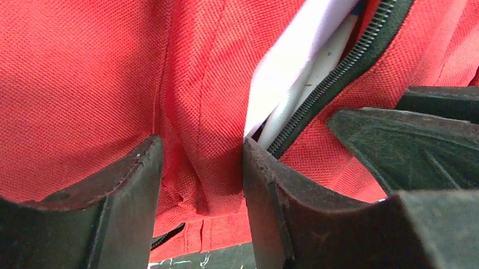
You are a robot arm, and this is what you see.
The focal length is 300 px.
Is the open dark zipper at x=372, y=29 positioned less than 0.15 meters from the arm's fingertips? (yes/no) yes
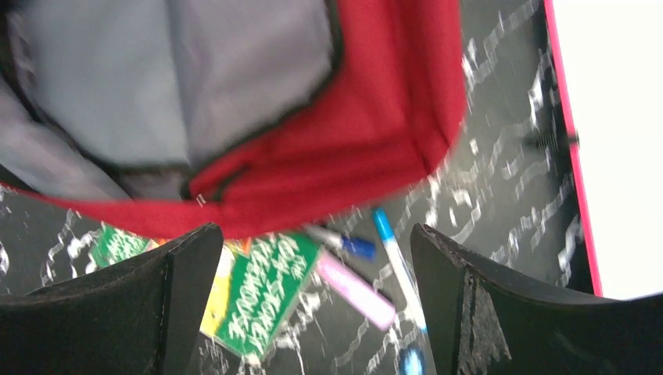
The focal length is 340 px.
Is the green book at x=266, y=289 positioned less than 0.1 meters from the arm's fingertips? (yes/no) no
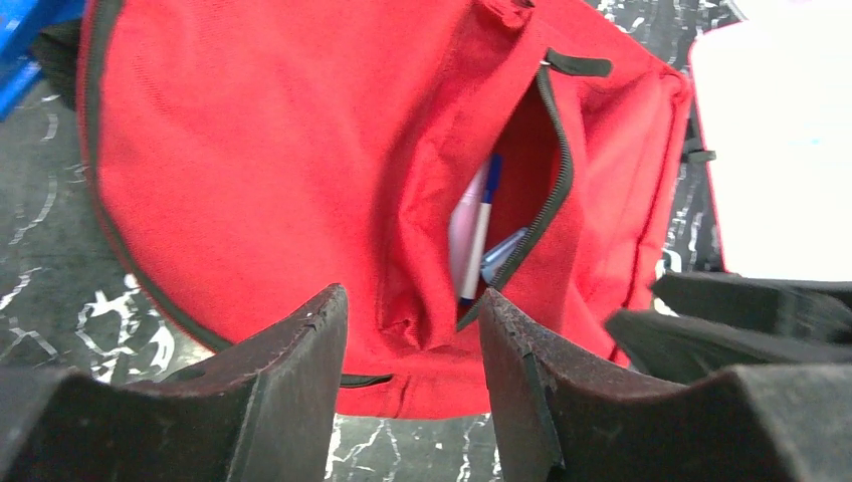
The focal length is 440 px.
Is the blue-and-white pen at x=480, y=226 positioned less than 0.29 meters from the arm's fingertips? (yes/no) yes
